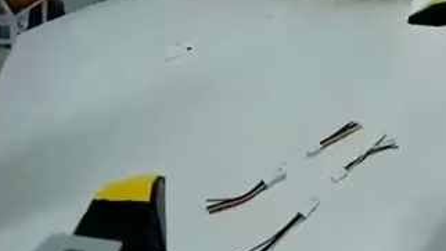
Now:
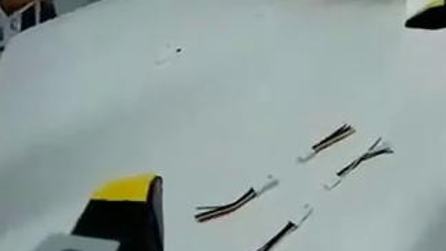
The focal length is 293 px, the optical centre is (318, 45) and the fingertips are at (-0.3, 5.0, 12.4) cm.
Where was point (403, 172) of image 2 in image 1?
[409, 168]
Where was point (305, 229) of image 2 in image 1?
[313, 221]
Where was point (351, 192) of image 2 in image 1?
[357, 185]
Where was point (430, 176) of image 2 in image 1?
[435, 174]
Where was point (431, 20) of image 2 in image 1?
[434, 16]
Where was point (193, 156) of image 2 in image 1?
[201, 151]
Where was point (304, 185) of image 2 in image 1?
[312, 178]
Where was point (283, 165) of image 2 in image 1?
[292, 159]
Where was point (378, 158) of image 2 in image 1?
[384, 153]
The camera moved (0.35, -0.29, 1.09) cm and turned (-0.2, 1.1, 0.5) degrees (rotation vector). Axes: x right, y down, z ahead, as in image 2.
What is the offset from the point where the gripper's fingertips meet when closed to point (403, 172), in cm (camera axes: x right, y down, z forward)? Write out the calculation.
Same point in image 1: (409, 168)
Lens distortion: too large to triangulate
Depth ≈ 28.7 cm
Right of the camera ≈ 9.2 cm
Down from the camera ≈ 13.8 cm
From the fingertips = (right, down, depth) - fingertips = (9.2, 13.8, 28.7) - (-0.3, 5.0, 12.4) = (9.5, 8.8, 16.3) cm
Would closing now pinch that exact spot? no
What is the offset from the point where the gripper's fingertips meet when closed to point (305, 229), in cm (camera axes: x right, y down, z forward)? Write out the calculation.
Same point in image 1: (313, 221)
Lens distortion: too large to triangulate
Depth ≈ 22.9 cm
Right of the camera ≈ -1.2 cm
Down from the camera ≈ 16.8 cm
From the fingertips = (right, down, depth) - fingertips = (-1.2, 16.8, 22.9) - (-0.3, 5.0, 12.4) = (-0.9, 11.8, 10.5) cm
Would closing now pinch that exact spot? no
